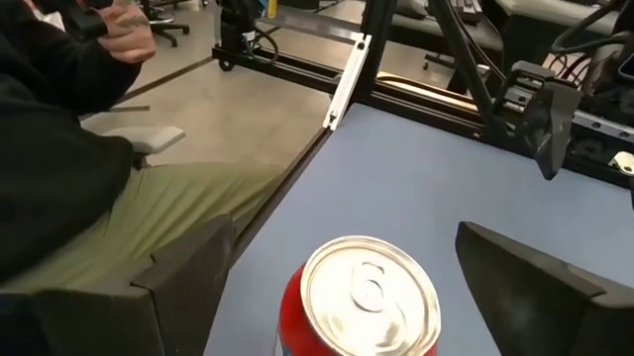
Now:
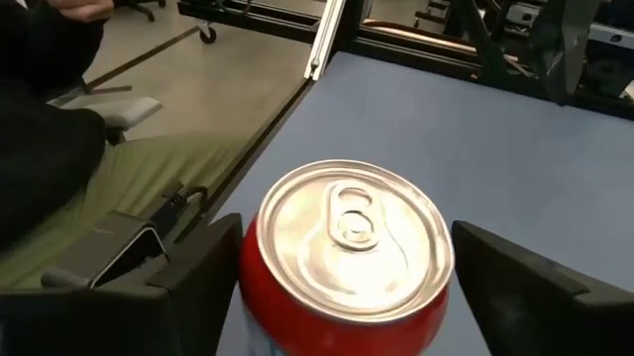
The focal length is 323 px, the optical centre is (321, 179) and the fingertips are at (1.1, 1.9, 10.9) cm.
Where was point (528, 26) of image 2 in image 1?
[523, 105]
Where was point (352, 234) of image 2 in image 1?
[367, 298]
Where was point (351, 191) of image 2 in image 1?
[370, 262]
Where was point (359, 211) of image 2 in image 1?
[374, 280]
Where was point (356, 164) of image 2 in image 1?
[375, 241]
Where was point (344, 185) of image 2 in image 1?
[366, 257]
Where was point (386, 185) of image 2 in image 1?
[398, 260]
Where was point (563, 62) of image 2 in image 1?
[550, 144]
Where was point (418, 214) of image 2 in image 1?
[418, 287]
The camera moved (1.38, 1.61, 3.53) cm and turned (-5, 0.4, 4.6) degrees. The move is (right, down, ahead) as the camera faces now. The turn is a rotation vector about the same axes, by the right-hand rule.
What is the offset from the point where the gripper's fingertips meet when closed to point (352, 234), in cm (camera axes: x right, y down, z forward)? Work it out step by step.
Match in image 1: (367, 298)
Lens distortion: small
With the camera's turn undone = (367, 298) rotated by (5, -0.4, -4.6) degrees = (372, 263)
Parallax in y = 263 - 234 = 29 px
Pixels from centre = 263 - 179 = 84 px
Depth = (focal length * move down - pixels from centre * move ahead) / parallax = (323 * 1.61 - 84 * 3.53) / 29 = (520.03 - 296.52) / 29 = 223.51 / 29 = 7.7 cm
Right of the camera = (x - centre x) * depth / focal length = (352 - 321) * 7.7 / 323 = 0.7 cm
Down from the camera = (y - centre y) * depth / focal length = (234 - 179) * 7.7 / 323 = 1.3 cm
Offset = (right, down, depth) - fingertips = (0.7, 1.3, 7.7) - (1.1, 1.9, 10.9) = (-0.4, -0.6, -3.2) cm
Between the fingers? maybe
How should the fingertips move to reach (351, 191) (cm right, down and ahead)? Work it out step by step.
Match in image 1: (370, 262)
Lens distortion: small
With the camera's turn undone = (370, 262) rotated by (5, -0.4, -4.6) degrees = (372, 228)
Parallax in y = 228 - 191 = 37 px
Pixels from centre = 228 - 179 = 49 px
Depth = (focal length * move down - pixels from centre * move ahead) / parallax = (323 * 1.61 - 49 * 3.53) / 37 = (520.03 - 172.97) / 37 = 347.06 / 37 = 9.4 cm
Right of the camera = (x - centre x) * depth / focal length = (351 - 321) * 9.4 / 323 = 0.9 cm
Down from the camera = (y - centre y) * depth / focal length = (191 - 179) * 9.4 / 323 = 0.3 cm
Offset = (right, down, depth) - fingertips = (0.9, 0.3, 9.4) - (1.1, 1.9, 10.9) = (-0.2, -1.6, -1.5) cm
Between the fingers? no
